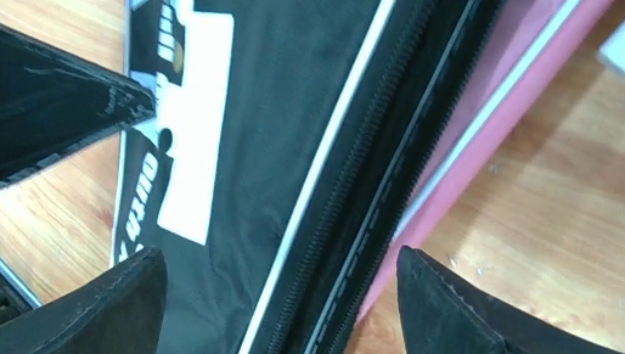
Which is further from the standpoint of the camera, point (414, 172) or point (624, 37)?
point (414, 172)

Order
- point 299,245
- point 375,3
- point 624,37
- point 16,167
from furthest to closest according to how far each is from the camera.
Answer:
1. point 16,167
2. point 299,245
3. point 375,3
4. point 624,37

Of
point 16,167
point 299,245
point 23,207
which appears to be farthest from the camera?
point 23,207

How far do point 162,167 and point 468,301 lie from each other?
0.483 feet

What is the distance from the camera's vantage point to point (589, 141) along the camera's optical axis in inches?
6.94

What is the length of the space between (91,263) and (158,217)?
0.174 m

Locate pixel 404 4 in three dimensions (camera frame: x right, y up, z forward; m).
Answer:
(0.022, 0.043, 0.132)

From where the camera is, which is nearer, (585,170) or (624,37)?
(624,37)

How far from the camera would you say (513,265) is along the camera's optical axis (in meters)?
0.195

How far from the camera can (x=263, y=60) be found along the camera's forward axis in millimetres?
170

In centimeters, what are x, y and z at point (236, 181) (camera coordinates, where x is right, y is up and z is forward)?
(-2.7, -0.2, 18.4)

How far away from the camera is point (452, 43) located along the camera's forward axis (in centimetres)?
14.0

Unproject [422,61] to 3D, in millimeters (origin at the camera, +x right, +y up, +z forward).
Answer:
(29, 30, 141)

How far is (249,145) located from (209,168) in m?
0.024

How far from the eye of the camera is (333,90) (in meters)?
0.152

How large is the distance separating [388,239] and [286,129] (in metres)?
0.047

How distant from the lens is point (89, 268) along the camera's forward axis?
361mm

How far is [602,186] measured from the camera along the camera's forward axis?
17.6 centimetres

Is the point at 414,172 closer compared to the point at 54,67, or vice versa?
the point at 414,172

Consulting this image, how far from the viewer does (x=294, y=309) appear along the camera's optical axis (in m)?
0.169

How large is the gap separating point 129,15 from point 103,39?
0.096 metres

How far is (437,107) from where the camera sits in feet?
0.488
